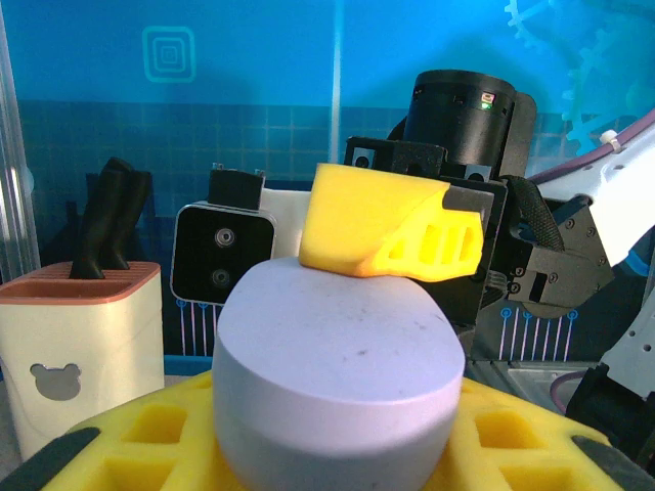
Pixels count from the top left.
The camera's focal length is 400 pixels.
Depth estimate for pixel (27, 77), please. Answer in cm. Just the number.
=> 58.5
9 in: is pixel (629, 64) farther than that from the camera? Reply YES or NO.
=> YES.
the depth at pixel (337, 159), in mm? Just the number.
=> 607
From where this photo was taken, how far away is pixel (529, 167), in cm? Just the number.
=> 60.6
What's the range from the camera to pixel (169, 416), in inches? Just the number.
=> 2.7
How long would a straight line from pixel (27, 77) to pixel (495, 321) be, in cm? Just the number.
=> 81.7
